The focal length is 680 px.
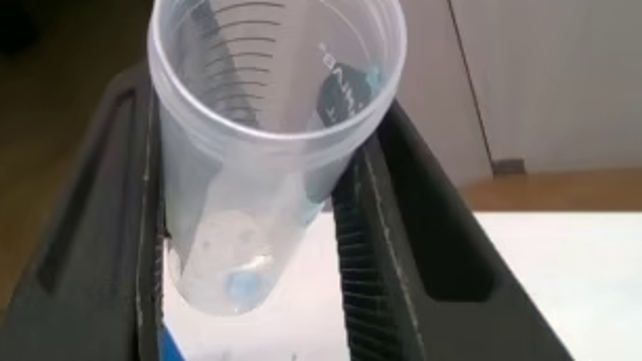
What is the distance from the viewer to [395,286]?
8.7 centimetres

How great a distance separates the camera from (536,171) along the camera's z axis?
56.52 inches

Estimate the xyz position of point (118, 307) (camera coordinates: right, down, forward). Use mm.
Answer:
(-23, 14, 76)

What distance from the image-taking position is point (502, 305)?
0.277ft

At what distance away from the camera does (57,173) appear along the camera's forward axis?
214.8 cm

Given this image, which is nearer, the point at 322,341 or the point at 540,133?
the point at 322,341

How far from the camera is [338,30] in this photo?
0.351 ft

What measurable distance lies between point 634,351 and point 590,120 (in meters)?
0.97

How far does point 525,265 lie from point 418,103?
89.2 centimetres

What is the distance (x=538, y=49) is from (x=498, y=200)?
347 mm

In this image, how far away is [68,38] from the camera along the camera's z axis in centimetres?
284.7

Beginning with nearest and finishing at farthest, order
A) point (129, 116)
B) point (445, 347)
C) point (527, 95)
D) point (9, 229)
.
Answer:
1. point (445, 347)
2. point (129, 116)
3. point (527, 95)
4. point (9, 229)

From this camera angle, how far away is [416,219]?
0.09 metres

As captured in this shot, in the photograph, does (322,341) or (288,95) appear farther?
(322,341)

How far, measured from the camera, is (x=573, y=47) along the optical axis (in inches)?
47.46

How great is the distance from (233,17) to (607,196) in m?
1.37

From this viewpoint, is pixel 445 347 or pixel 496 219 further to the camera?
pixel 496 219

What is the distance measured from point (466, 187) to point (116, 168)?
1435 millimetres

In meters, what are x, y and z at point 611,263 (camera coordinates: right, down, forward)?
(0.168, 0.047, 0.453)

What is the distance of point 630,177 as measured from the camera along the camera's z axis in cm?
138.4

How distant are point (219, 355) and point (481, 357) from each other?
43.2 centimetres

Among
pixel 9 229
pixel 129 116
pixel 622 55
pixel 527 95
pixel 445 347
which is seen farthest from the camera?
pixel 9 229

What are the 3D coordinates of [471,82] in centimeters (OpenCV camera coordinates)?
(26.5, -18.0, 130.2)
